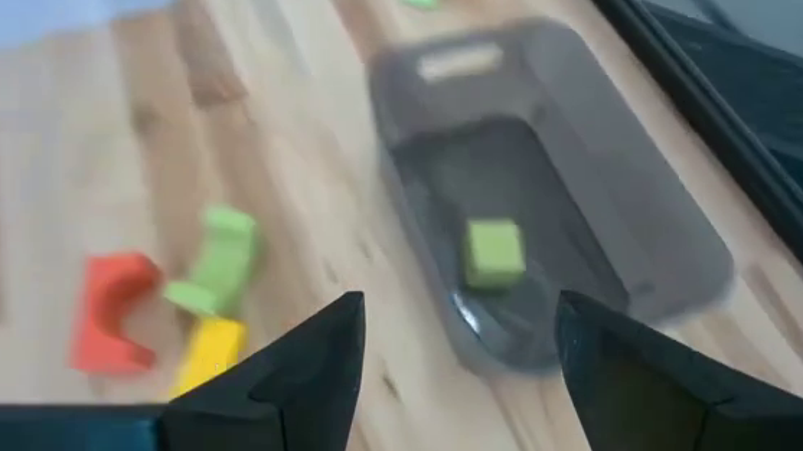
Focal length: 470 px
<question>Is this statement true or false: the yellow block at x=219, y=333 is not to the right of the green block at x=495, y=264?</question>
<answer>true</answer>
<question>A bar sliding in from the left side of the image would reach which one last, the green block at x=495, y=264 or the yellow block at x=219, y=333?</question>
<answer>the green block</answer>
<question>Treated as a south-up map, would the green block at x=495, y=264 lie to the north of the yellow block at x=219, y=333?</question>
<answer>no</answer>
